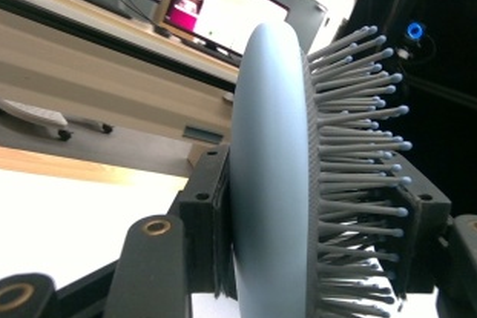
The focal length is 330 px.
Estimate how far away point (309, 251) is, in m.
0.074
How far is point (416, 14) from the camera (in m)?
1.496
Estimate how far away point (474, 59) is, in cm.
128.7
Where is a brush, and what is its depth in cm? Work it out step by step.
Pixel: (319, 217)
Edges: (230, 179), (410, 179)
Size in the image = 410 - 230 = 180 px
Real size ≈ 4.5 cm
Depth = focal length * real size / size in the image = 330 * 4.5 / 180 = 8.2 cm
